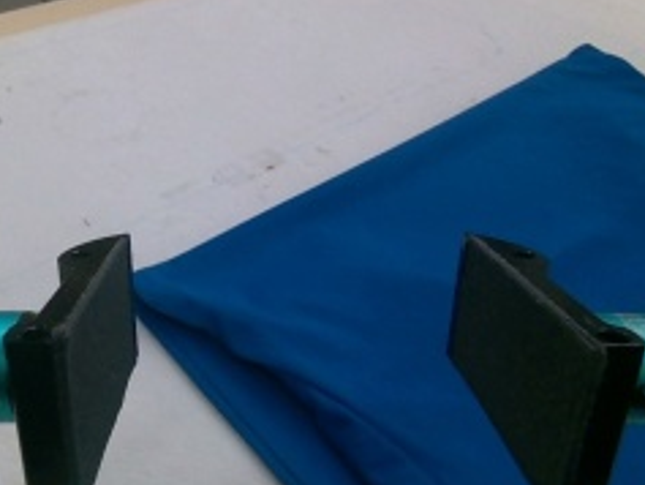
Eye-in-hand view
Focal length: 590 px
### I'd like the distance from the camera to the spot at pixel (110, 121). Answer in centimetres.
Maybe 31.2 centimetres.

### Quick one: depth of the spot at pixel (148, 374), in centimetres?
20.2 centimetres, roughly.

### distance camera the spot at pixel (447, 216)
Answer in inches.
I'd say 11.3 inches.

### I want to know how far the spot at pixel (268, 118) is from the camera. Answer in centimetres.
Somewhere near 33.3 centimetres.

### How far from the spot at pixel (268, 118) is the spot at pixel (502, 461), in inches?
Looks like 8.5 inches.

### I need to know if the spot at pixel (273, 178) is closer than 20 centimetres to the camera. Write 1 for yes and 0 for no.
0

